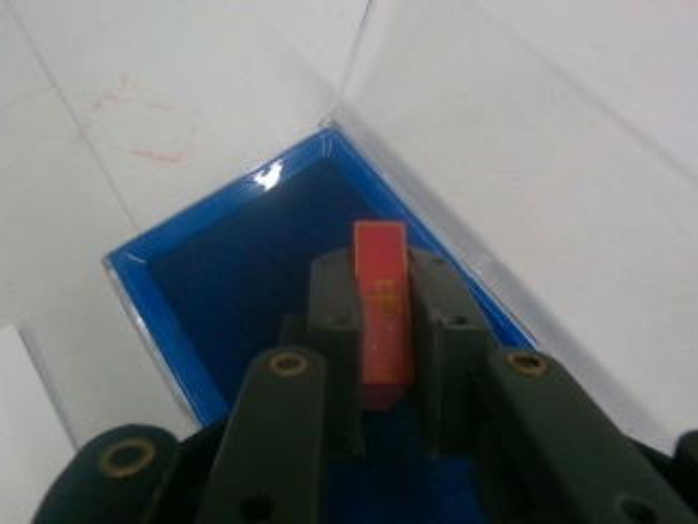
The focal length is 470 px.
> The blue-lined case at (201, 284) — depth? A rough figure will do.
about 5 in
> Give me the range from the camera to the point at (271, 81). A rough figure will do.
about 7 in
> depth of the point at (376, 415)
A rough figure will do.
about 4 in
